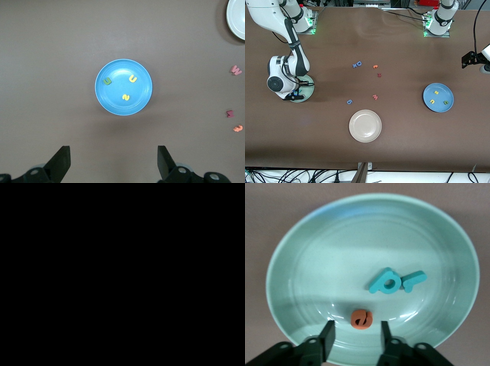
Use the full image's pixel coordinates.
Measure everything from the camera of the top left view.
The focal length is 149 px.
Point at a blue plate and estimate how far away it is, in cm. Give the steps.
Pixel: (115, 99)
Edges: (103, 67), (143, 107)
Size in the image = √((143 − 103)² + (107 − 67)²) = 57 px
Real size ≈ 19.7 cm
Distance from the camera = focal length × real size ÷ size in the image = 149 × 19.7 ÷ 57 = 51.5 cm
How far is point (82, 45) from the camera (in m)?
0.514
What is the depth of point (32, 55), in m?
0.519
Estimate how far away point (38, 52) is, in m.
0.518
